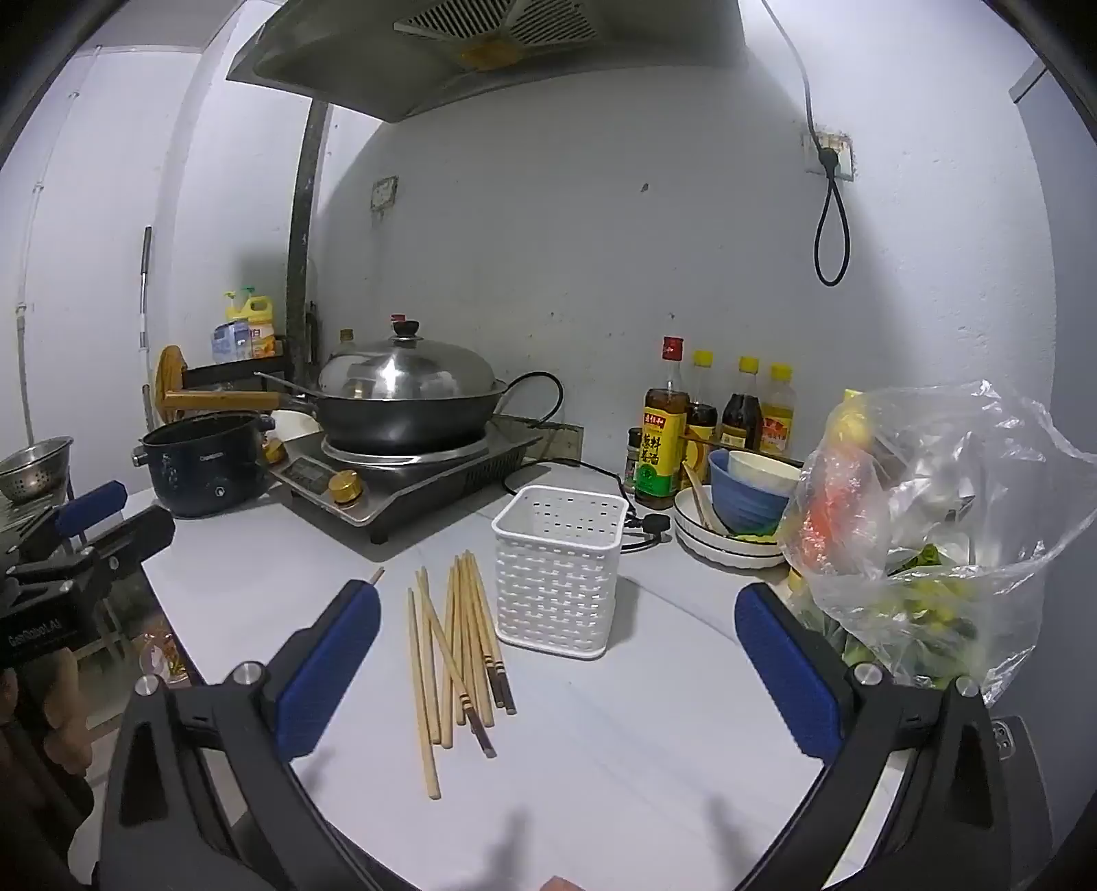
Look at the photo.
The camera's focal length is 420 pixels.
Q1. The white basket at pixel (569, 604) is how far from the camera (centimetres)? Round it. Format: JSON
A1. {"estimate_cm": 32}

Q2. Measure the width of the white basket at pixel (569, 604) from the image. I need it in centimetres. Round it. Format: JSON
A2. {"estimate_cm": 9}

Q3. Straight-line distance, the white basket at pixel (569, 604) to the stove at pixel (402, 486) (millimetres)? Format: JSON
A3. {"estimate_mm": 262}

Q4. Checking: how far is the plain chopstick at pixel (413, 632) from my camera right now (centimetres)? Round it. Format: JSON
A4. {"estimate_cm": 35}

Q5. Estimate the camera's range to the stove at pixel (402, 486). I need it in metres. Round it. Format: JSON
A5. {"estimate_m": 0.48}

